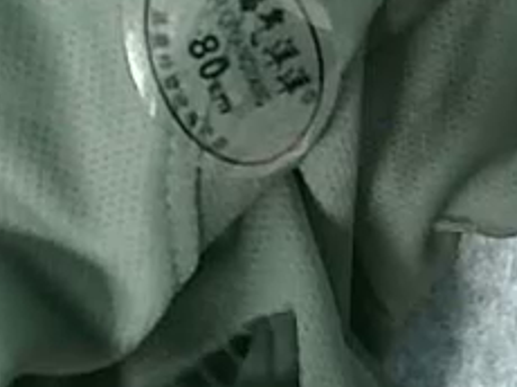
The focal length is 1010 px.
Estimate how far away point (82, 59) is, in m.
0.130
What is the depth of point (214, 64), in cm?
13.0
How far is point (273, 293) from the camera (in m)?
0.154
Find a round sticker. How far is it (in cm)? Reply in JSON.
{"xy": [232, 39], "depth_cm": 12.9}
